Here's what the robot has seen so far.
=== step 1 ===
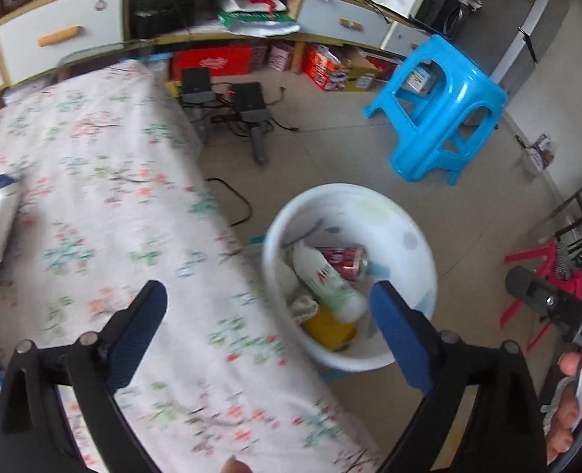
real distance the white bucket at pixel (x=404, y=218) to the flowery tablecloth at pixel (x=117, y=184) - 293 mm
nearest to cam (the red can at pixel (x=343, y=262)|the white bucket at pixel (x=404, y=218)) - The white bucket
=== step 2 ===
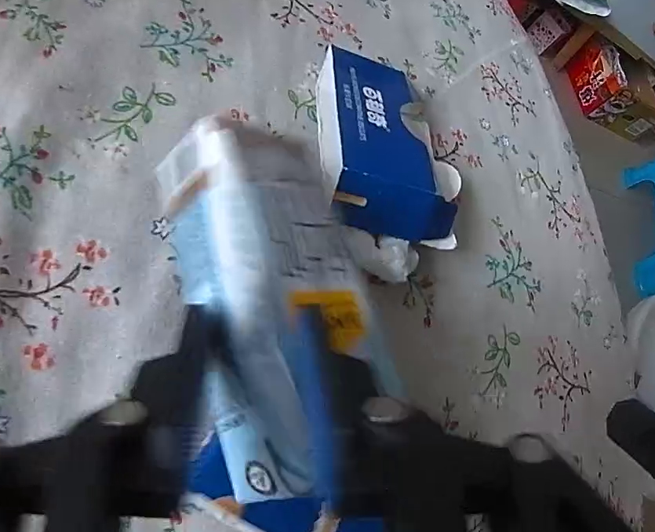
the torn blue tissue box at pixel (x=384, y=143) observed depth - 207 mm
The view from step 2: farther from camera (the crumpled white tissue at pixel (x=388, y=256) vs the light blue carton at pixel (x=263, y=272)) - The crumpled white tissue
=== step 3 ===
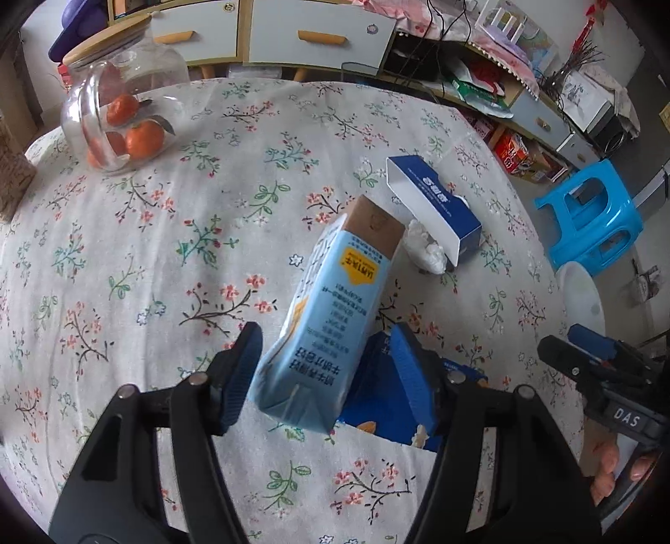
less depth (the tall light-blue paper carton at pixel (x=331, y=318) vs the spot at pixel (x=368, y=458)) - The tall light-blue paper carton at pixel (x=331, y=318)
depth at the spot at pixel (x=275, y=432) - 124 mm
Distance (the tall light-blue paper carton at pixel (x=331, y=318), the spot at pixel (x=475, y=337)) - 141 mm
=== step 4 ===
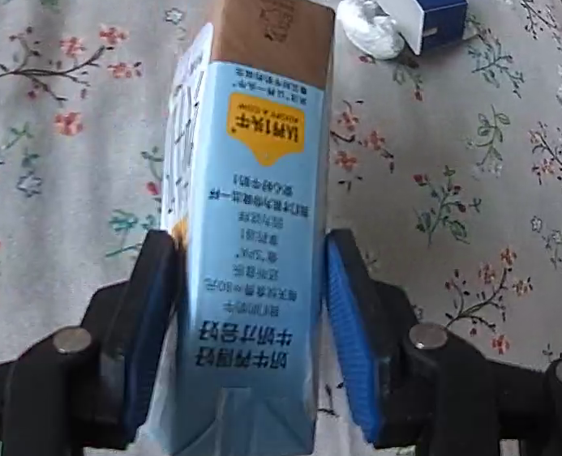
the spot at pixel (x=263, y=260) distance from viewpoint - 106 mm
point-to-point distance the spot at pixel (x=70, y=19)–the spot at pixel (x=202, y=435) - 175 mm
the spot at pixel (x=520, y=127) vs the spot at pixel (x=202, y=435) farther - The spot at pixel (x=520, y=127)
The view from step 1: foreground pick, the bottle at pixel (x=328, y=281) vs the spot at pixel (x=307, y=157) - The bottle at pixel (x=328, y=281)
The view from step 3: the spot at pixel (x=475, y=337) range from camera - 174 mm
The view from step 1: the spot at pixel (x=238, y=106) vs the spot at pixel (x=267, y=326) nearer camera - The spot at pixel (x=267, y=326)
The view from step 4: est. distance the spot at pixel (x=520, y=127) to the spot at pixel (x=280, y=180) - 214 mm
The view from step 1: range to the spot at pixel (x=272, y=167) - 663 mm
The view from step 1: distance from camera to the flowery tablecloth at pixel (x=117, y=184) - 182 mm
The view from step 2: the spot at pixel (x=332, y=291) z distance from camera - 135 mm
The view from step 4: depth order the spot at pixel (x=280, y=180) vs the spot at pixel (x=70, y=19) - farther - The spot at pixel (x=70, y=19)
